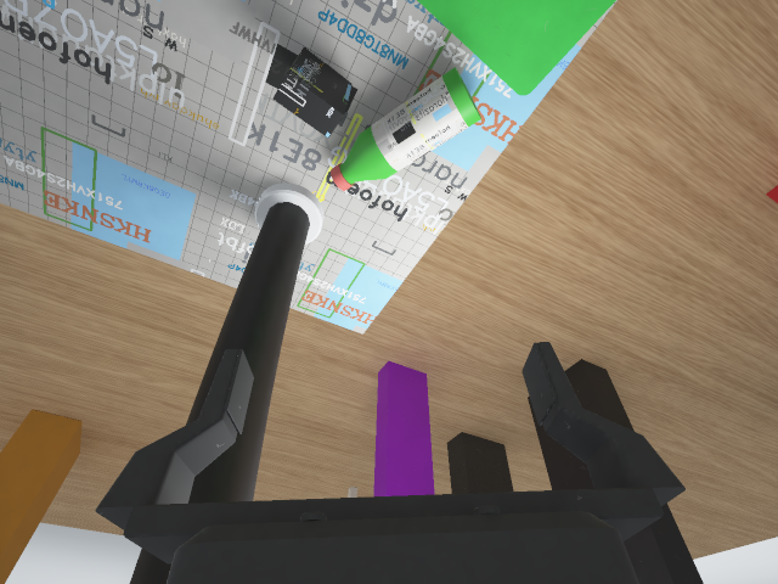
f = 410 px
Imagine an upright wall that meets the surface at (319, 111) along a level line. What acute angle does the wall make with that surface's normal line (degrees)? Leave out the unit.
0
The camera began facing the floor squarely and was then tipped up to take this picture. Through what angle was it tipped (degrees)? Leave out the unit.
43
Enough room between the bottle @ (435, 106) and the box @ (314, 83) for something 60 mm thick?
no
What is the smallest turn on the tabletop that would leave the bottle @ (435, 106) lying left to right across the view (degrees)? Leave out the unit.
35
